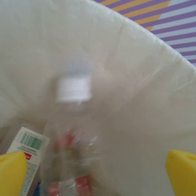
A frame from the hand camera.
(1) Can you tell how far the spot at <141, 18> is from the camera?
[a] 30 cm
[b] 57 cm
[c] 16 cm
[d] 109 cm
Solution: [c]
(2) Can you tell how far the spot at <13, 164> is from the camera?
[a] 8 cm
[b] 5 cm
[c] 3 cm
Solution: [a]
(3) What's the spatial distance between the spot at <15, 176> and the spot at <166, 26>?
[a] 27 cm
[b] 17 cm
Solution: [b]
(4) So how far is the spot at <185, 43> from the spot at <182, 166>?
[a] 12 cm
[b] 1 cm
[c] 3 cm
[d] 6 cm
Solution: [a]
